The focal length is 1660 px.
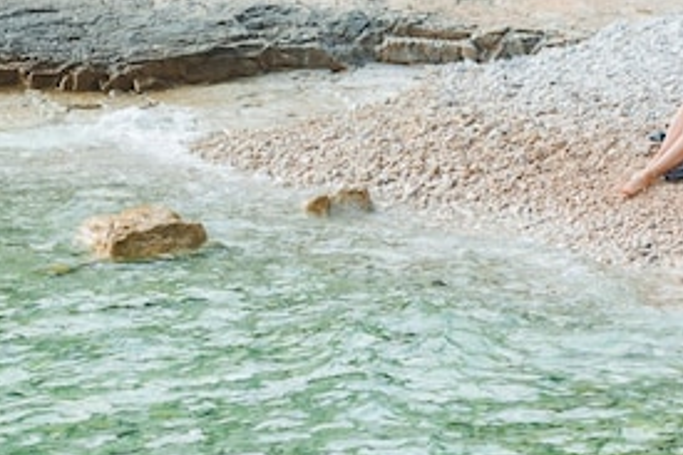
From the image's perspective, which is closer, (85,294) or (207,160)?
(85,294)

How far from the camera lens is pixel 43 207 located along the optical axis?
1218cm

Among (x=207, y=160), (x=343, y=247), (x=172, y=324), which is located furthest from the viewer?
(x=207, y=160)

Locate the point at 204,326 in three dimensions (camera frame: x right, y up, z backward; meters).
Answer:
(-0.77, -0.56, -9.37)

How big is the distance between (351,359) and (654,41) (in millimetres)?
6653

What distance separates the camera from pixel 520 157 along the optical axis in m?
12.6

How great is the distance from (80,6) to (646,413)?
31.3ft

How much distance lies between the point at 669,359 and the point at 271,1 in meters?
8.06

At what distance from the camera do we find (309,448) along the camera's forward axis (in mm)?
7437

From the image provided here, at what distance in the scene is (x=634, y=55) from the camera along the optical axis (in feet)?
46.4

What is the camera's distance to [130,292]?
10.1m

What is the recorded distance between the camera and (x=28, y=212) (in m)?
12.0

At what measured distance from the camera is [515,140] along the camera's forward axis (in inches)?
507

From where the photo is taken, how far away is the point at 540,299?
9908 millimetres

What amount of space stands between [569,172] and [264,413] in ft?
16.0

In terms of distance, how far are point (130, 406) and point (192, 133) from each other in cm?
652

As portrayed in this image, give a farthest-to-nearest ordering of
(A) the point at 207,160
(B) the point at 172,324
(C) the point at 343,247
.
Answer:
(A) the point at 207,160 > (C) the point at 343,247 > (B) the point at 172,324

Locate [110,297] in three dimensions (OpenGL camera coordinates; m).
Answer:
(-1.40, -0.42, -10.02)

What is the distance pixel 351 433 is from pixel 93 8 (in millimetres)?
9224

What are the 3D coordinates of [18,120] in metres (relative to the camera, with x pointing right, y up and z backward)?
(-2.92, 0.97, -14.96)

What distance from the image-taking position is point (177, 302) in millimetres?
9881

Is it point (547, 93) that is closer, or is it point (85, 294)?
point (85, 294)

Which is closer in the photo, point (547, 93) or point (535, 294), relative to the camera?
point (535, 294)
